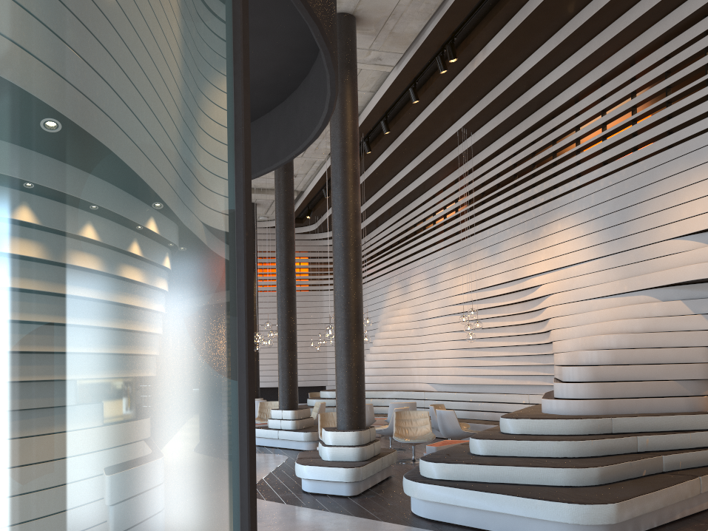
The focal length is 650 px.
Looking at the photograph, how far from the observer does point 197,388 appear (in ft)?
4.01

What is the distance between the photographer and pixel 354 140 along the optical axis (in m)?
8.50

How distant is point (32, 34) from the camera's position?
108 centimetres

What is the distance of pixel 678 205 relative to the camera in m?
7.51

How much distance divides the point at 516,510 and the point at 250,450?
4.64m

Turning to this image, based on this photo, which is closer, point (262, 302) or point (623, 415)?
point (623, 415)

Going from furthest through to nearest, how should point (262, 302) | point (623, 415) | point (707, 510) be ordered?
point (262, 302) → point (623, 415) → point (707, 510)

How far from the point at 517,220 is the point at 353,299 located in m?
4.08

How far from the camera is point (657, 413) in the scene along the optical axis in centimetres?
690

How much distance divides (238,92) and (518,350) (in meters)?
10.9

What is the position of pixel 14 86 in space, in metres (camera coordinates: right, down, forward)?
(-0.52, -0.27, 1.04)

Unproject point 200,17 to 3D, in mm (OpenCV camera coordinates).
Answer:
(-304, -487, 1351)

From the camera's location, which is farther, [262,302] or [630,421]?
[262,302]

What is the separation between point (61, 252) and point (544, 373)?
36.4ft

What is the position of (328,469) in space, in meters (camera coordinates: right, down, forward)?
(-0.30, 2.35, 7.31)

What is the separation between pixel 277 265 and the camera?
12.6m

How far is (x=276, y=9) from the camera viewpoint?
2345 millimetres

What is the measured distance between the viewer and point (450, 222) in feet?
44.3

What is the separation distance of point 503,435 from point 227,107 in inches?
234

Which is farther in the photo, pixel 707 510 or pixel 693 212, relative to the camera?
pixel 693 212

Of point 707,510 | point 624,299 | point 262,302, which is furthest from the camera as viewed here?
point 262,302

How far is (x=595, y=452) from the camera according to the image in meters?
6.17

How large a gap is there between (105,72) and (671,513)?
621 cm
